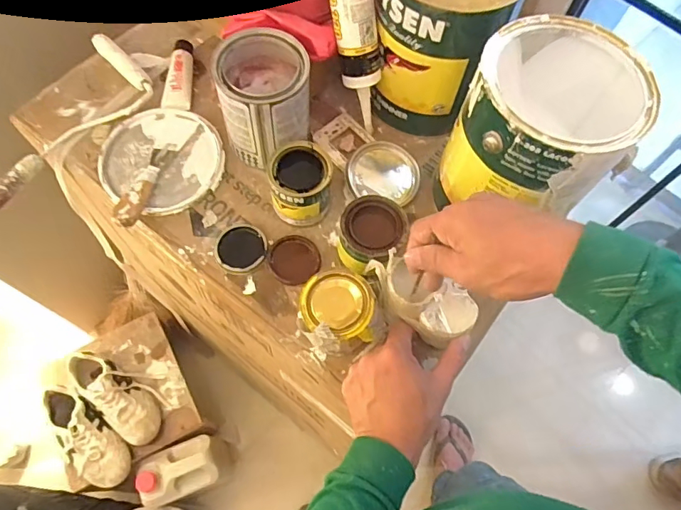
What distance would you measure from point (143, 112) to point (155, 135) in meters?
0.039

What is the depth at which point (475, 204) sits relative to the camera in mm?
361

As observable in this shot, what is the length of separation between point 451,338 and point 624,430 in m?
1.192

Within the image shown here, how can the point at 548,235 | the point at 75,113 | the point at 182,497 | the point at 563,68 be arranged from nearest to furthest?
the point at 548,235, the point at 563,68, the point at 75,113, the point at 182,497

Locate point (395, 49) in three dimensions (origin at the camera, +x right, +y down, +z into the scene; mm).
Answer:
(63, -234, 551)

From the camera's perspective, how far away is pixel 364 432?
0.454 metres

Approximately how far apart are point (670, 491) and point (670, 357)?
1.290 metres

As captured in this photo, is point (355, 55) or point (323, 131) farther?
point (323, 131)

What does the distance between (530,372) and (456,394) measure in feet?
0.791

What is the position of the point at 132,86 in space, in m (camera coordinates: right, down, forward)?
(-0.280, -0.227, 0.653)

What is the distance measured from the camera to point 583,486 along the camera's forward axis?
1.439 m

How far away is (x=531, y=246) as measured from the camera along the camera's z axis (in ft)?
1.096

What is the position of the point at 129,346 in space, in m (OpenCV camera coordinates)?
(-0.514, 0.223, 1.176)

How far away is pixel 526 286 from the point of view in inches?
13.56

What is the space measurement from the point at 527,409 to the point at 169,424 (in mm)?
1063

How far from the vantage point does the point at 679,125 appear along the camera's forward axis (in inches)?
76.52

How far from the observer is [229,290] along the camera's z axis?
22.11 inches

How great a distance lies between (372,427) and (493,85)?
331 mm

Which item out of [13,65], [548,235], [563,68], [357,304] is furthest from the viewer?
[13,65]

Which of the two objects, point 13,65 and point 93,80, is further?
point 13,65

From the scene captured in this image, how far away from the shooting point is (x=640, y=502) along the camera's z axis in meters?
1.351

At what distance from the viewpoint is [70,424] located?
100.8cm

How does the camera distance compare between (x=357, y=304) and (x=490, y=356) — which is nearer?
(x=357, y=304)
